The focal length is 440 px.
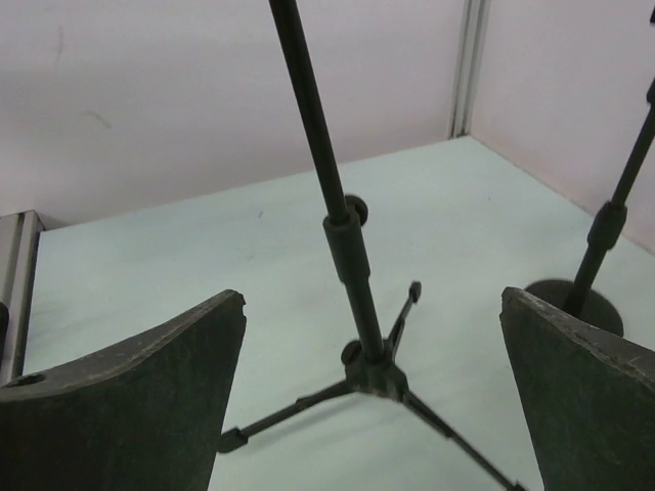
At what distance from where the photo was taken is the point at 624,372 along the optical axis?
2.88 inches

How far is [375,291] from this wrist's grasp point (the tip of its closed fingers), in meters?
0.357

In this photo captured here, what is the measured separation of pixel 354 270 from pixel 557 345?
14.3cm

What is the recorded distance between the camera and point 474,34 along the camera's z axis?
73.8cm

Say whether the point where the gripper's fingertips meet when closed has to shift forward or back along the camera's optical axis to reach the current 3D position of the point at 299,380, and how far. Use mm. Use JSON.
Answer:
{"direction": "forward", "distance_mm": 267}

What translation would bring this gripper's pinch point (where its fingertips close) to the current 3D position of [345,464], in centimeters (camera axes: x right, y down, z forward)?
(0.0, 15.8, 20.2)

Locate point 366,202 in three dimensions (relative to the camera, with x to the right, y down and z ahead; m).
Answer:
(0.060, -0.063, 0.645)

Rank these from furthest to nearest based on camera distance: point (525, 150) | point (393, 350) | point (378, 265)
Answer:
point (525, 150) > point (378, 265) > point (393, 350)

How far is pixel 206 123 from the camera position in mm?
680

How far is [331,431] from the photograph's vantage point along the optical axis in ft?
1.227

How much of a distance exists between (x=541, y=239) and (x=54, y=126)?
659 millimetres

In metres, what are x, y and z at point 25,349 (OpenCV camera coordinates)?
(-0.299, 0.104, 0.468)

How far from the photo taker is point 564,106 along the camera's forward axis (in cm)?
62.1

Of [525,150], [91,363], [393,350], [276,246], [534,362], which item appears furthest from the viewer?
[525,150]

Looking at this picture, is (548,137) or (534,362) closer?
(534,362)

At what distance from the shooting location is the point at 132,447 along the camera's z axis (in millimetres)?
85

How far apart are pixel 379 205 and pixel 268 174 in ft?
0.742

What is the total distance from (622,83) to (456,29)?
310mm

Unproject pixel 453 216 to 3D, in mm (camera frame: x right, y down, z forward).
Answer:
(180, -41, 608)

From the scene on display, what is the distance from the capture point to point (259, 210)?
641mm

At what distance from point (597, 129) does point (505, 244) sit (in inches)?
8.68

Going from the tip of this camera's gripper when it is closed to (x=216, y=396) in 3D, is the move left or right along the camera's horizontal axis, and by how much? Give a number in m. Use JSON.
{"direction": "left", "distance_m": 0.046}

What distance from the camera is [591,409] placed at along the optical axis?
84 mm

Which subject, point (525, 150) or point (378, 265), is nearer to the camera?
point (378, 265)

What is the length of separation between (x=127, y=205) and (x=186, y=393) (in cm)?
66.5

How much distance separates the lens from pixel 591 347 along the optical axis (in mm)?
87
